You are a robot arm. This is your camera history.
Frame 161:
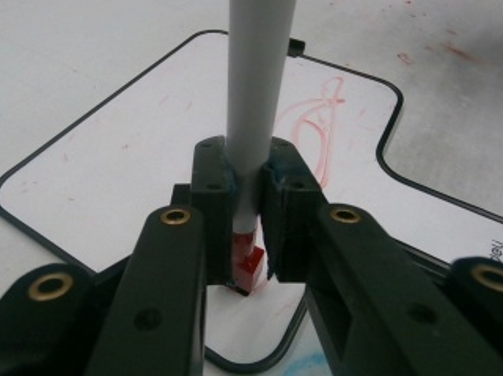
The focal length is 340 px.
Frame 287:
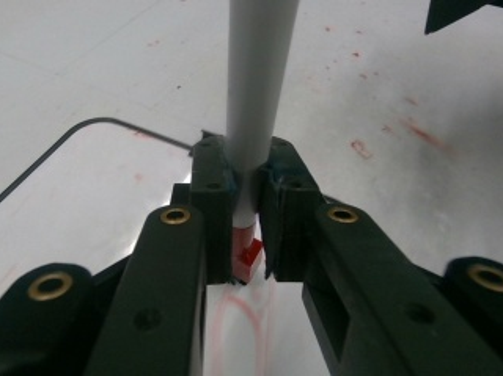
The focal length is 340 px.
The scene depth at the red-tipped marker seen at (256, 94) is eight centimetres.
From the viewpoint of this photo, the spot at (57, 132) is eighteen centimetres away.
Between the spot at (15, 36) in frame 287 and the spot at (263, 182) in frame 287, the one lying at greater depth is the spot at (15, 36) in frame 287.
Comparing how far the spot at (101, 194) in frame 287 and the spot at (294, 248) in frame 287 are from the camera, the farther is the spot at (101, 194) in frame 287.
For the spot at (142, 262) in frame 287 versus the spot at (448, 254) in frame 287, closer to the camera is the spot at (142, 262) in frame 287.
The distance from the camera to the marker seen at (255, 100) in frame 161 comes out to eight centimetres.
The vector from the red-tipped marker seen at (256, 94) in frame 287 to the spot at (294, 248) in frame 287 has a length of four centimetres.
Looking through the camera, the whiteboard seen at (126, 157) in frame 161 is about eighteen centimetres away.
